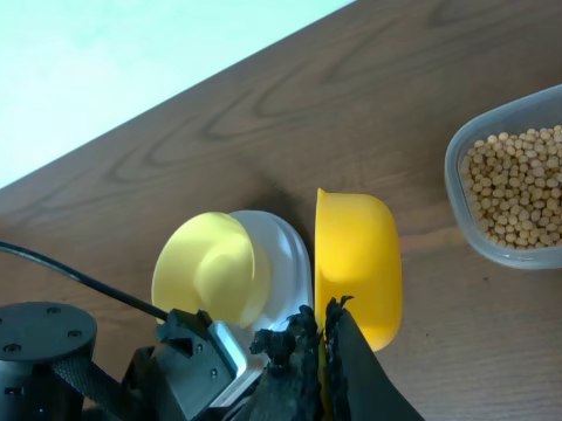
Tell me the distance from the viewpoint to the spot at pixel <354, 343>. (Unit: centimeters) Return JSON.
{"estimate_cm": 7.3}
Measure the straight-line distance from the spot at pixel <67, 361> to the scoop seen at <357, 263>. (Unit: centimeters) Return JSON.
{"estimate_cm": 16.4}
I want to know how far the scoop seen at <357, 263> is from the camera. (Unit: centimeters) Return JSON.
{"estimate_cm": 10.7}
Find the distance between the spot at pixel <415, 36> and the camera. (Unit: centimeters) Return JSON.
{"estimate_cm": 41.8}
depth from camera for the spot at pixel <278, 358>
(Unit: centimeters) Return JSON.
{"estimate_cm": 7.0}
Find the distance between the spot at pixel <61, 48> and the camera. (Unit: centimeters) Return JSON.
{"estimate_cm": 53.4}
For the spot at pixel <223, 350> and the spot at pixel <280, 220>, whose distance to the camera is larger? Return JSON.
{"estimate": "spot at pixel <280, 220>"}
